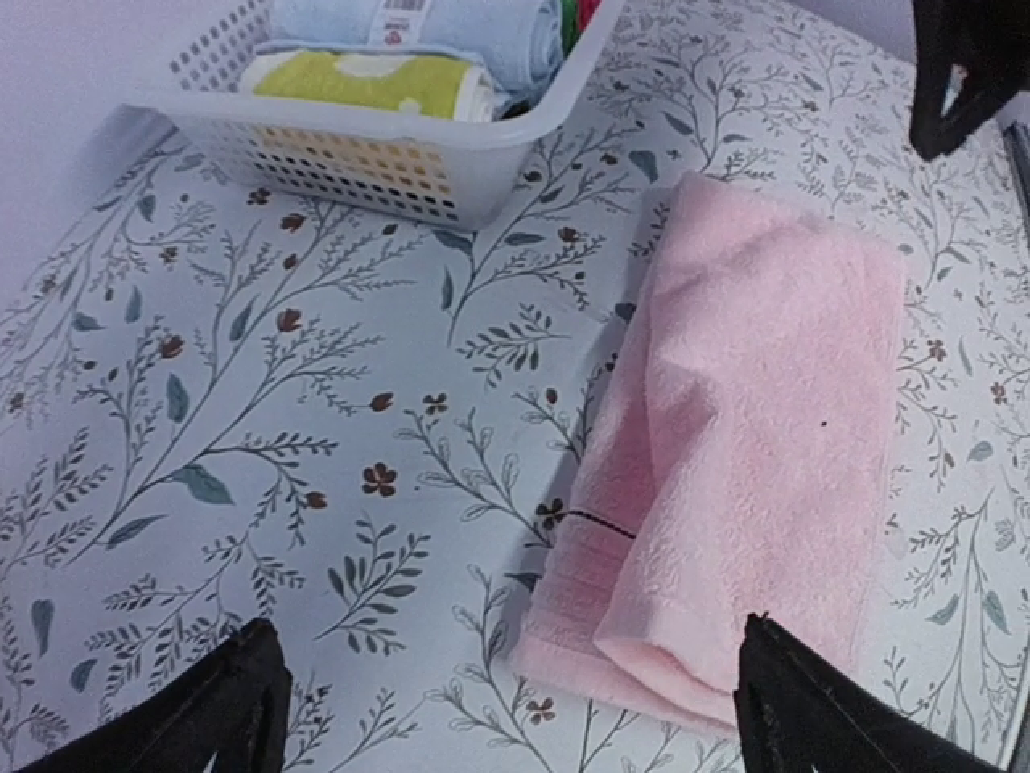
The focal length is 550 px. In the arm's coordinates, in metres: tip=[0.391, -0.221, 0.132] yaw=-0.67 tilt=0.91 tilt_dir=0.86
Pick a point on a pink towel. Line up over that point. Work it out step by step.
Pink towel: pixel (742, 347)
Where the gripper would land: (498, 645)
Offset right in the picture ≈ 0.121 m
Offset up in the picture ≈ 0.133 m
Picture right, in the arm's axes = (cos(yaw), sin(yaw)) = (cos(-0.67), sin(-0.67)) = (0.784, -0.621)
Picture up, in the arm's axes = (-sin(yaw), cos(yaw)) = (0.621, 0.784)
Move = offset right * picture right + offset up * picture up = 0.121 * (0.784, -0.621) + 0.133 * (0.621, 0.784) = (0.177, 0.029) m
Target = tip + move = (0.391, -0.221) + (0.177, 0.029) = (0.568, -0.192) m
Distance to move = sqrt(0.177^2 + 0.029^2) = 0.179 m
Lined up to begin with (within 0.02 m)? 0.179 >= 0.02, so no
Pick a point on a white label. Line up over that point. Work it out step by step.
White label: pixel (398, 20)
Where the gripper would land: (498, 645)
Offset right in the picture ≈ -0.057 m
Offset up in the picture ≈ 0.286 m
Picture right, in the arm's axes = (cos(yaw), sin(yaw)) = (cos(-0.67), sin(-0.67)) = (0.784, -0.621)
Picture up, in the arm's axes = (-sin(yaw), cos(yaw)) = (0.621, 0.784)
Move = offset right * picture right + offset up * picture up = -0.057 * (0.784, -0.621) + 0.286 * (0.621, 0.784) = (0.133, 0.260) m
Target = tip + move = (0.391, -0.221) + (0.133, 0.260) = (0.524, 0.039) m
Distance to move = sqrt(0.133^2 + 0.260^2) = 0.292 m
Lined up to begin with (within 0.02 m)? 0.292 >= 0.02, so no
